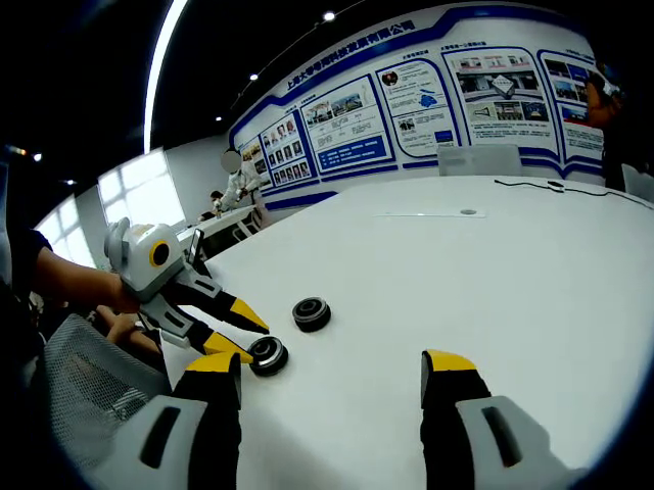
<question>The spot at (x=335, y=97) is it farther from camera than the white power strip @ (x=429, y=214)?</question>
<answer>Yes</answer>
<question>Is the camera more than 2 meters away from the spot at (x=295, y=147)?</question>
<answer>Yes</answer>
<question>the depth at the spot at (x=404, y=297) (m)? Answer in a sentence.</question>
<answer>The estimated depth of the spot at (x=404, y=297) from the camera is 0.241 meters.</answer>
